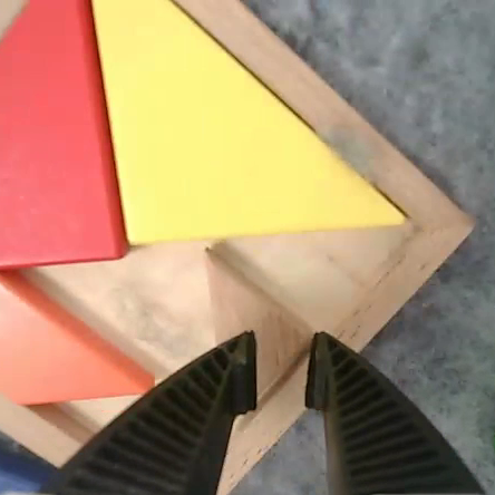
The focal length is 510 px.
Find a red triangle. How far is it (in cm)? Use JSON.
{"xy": [20, 192], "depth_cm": 12.4}
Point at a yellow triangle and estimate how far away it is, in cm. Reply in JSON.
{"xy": [219, 161], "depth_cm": 12.4}
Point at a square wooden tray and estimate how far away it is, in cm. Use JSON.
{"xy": [166, 301], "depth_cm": 13.9}
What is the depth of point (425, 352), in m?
0.15
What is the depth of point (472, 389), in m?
0.15
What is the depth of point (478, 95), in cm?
13.0
